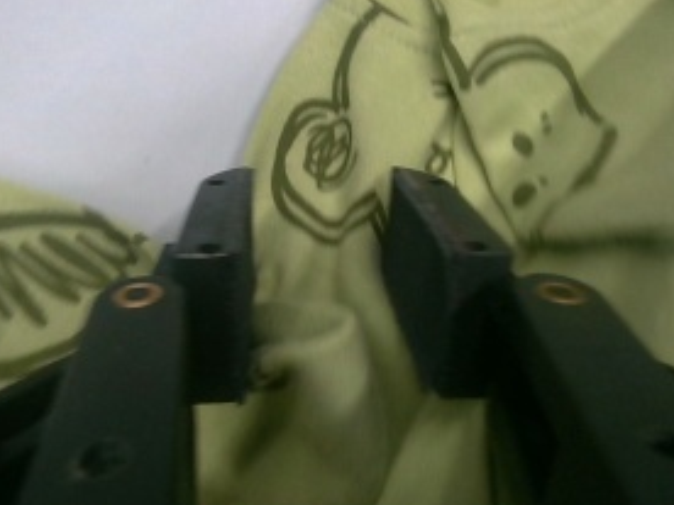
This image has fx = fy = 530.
Depth reading at the cloth located at (313, 335) (centimeters)? -> 9.7
Measure the straight-line distance from pixel (135, 398) to the cloth located at (313, 335). Use centimeters. -> 4.4
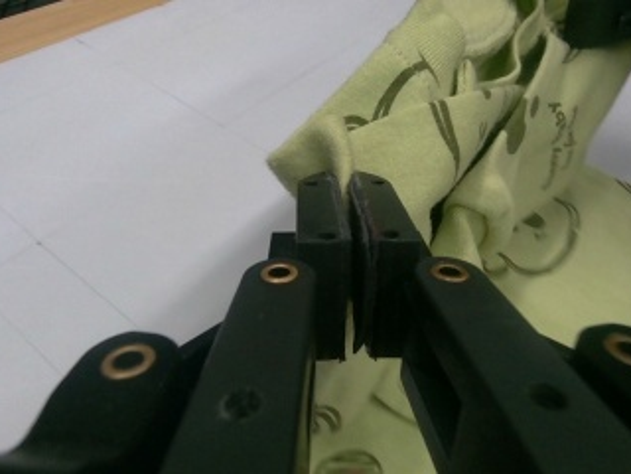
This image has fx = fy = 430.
Depth reading at the garment located at (413, 119) (centimeters)? -> 14.6
Measure the straight-line distance from pixel (231, 50) to the garment located at (413, 119). Use centimeters. -> 22.8
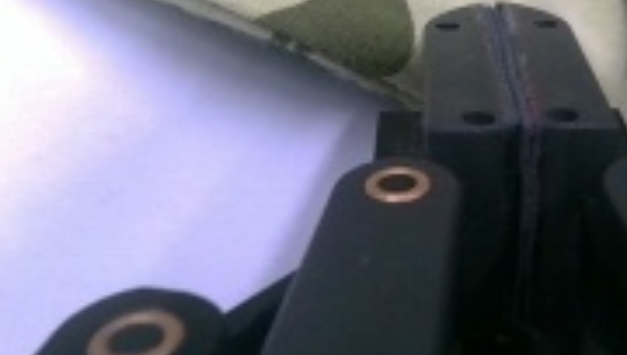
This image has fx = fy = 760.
Depth reading at pixel (444, 147) (centimeters)? -> 8.3
Measure the straight-line distance from pixel (451, 238) to pixel (308, 46). Use centimeters. -> 4.1
